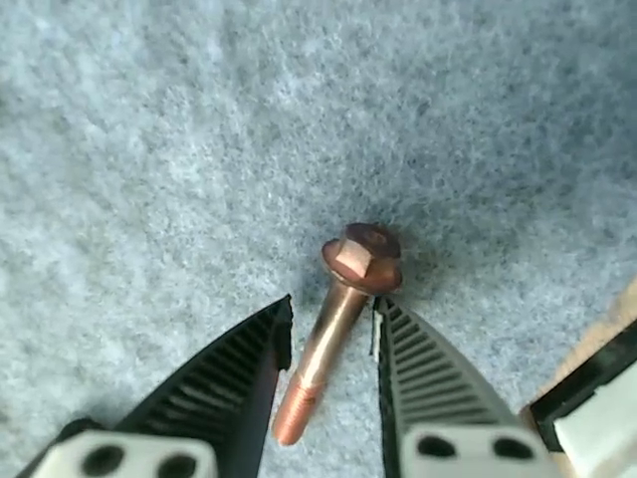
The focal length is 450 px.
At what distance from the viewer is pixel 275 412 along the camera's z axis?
0.144 metres

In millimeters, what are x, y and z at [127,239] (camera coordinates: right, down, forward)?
(-50, 0, 118)

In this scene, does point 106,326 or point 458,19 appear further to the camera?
point 106,326

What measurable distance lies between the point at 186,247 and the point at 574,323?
10.8 cm

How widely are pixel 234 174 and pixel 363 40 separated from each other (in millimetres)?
43

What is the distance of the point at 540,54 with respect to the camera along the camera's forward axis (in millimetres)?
98

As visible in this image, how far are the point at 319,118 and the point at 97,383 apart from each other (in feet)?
0.347

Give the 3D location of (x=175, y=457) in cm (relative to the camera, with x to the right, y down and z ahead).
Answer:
(-2.3, 3.5, 7.2)

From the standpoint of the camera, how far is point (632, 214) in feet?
0.367

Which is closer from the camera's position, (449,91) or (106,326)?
(449,91)

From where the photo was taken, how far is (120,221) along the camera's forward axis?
11.6 cm

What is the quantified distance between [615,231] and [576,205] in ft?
0.043

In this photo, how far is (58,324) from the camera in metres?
0.130

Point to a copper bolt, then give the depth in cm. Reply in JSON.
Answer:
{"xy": [343, 308], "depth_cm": 11.2}

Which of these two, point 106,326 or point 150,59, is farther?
point 106,326

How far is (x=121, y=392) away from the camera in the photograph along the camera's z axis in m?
0.140

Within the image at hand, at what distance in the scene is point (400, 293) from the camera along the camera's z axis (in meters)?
0.123

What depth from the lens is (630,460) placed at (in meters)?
0.114
